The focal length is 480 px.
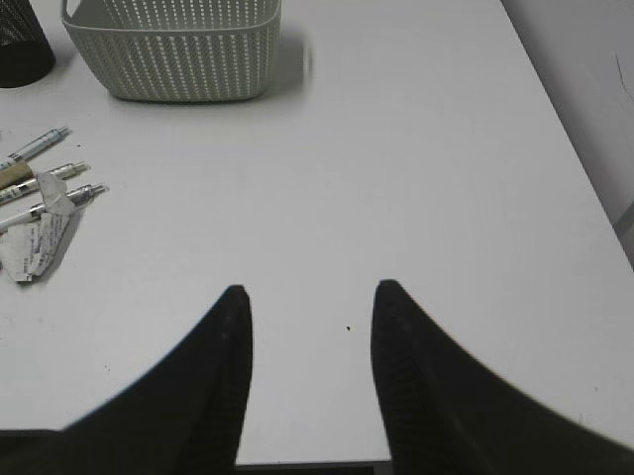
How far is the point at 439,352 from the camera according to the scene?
0.282ft

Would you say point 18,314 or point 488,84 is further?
point 488,84

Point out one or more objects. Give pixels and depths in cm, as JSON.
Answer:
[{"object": "basket", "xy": [167, 49], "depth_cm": 45.2}, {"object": "waste paper", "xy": [35, 243], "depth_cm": 39.6}]

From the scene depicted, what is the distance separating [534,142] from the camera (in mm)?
476

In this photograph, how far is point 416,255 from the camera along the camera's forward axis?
0.397 metres

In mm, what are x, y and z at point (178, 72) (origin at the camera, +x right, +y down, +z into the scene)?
(-137, -142, 475)

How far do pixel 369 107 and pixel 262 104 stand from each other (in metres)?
0.113

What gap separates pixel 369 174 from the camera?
45.1 centimetres

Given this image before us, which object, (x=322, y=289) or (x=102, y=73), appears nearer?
(x=322, y=289)

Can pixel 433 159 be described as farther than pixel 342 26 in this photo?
No

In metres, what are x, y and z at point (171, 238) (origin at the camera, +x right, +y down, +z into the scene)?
(-0.124, 0.017, 0.408)

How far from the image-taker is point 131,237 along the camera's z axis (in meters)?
0.410

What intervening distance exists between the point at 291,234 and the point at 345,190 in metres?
0.067

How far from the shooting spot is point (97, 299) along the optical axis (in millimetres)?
374

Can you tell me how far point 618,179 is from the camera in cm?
45.2

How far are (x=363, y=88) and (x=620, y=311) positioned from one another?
0.320 m

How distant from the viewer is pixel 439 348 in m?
0.087

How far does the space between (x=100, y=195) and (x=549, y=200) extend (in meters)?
0.399
